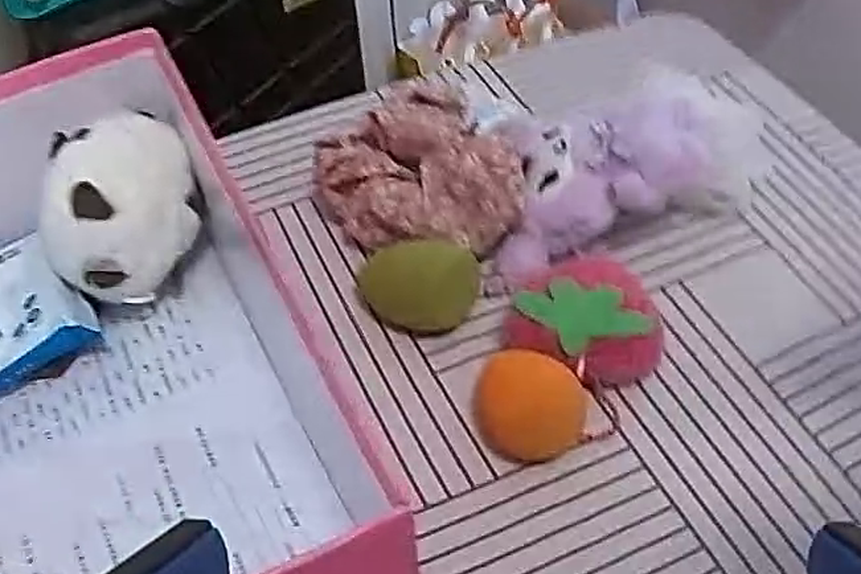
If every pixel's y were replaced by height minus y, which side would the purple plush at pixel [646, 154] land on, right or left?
right
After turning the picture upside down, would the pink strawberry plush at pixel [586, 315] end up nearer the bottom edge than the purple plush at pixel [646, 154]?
no
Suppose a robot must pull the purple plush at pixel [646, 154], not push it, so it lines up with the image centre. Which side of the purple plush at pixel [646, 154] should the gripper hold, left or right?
left
